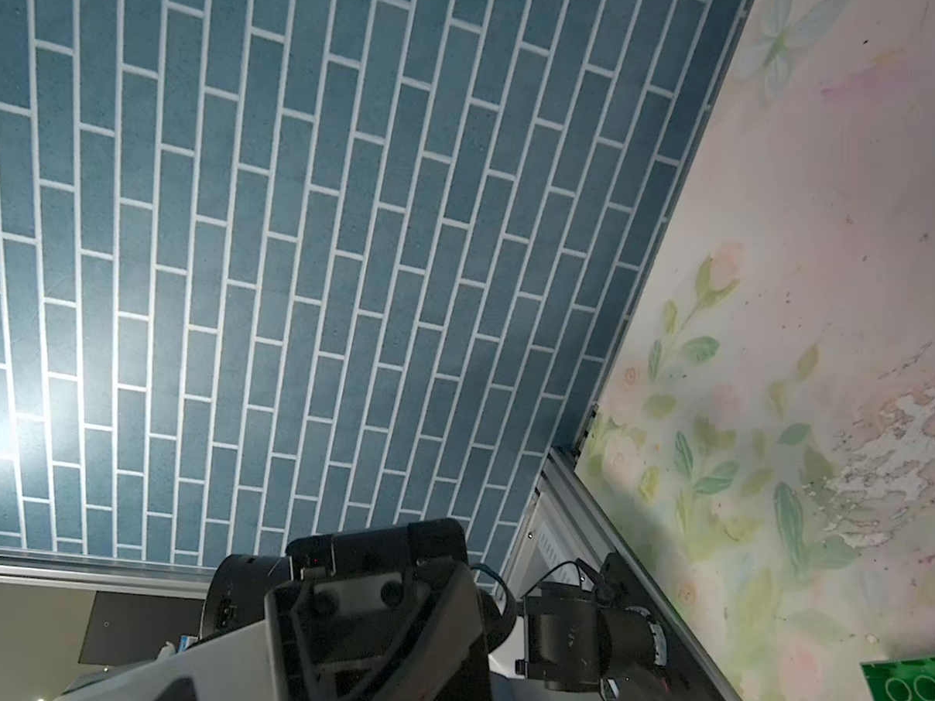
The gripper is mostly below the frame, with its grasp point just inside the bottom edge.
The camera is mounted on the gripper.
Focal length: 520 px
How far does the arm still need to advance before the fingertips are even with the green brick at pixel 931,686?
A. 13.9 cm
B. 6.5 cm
A.

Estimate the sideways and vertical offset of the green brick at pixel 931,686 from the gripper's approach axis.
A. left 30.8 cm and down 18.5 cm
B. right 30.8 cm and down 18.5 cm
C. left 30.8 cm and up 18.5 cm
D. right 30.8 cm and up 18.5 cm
B.

